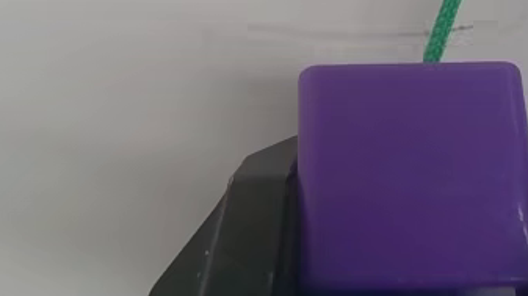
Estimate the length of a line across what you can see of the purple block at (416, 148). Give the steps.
Real size: about 2.8 cm
Opposite edges: (415, 65), (420, 292)
Size in the image = sqrt((420 - 415)^2 + (292 - 65)^2) = 227 px
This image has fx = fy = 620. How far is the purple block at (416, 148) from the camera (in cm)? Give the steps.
Depth = focal length * real size / size in the image = 620 * 2.8 / 227 = 7.6 cm
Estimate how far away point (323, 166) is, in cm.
7.3
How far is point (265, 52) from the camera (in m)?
0.104
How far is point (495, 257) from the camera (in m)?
0.068
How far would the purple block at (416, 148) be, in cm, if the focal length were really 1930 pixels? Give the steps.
Depth = focal length * real size / size in the image = 1930 * 2.8 / 227 = 23.8 cm
